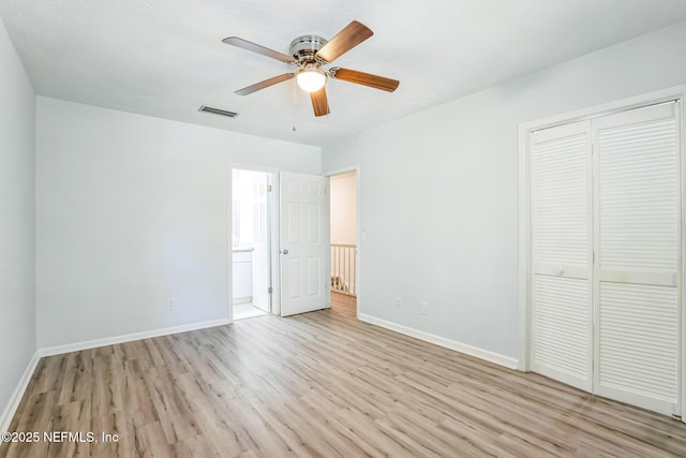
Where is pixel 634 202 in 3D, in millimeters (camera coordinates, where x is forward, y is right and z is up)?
(2324, 2097, 193)

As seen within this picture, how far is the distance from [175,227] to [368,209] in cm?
248

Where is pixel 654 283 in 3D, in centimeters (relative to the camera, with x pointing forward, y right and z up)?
(225, 217, -38)

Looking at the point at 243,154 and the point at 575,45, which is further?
the point at 243,154

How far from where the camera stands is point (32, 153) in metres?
3.09

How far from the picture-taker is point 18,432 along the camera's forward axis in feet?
6.64

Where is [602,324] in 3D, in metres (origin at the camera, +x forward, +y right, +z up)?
(2.47, 1.99, -0.73)

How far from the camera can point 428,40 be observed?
2.28 metres

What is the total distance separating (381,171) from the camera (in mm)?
4238

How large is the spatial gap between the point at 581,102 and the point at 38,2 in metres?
3.73

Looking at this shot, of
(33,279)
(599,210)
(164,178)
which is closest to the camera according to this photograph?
(599,210)

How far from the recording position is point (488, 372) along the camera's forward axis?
112 inches

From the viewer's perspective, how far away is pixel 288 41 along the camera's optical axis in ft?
7.41

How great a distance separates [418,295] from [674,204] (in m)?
2.29

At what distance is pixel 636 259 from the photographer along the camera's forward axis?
233 centimetres

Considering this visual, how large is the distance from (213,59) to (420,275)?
2.93 metres

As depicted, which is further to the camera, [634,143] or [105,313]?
[105,313]

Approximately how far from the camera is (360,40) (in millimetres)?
1810

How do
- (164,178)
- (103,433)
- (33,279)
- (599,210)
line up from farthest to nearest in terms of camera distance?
(164,178)
(33,279)
(599,210)
(103,433)

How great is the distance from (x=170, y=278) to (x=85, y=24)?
8.91ft

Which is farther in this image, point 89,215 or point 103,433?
point 89,215

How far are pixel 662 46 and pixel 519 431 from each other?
2726mm

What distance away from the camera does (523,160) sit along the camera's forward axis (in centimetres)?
287
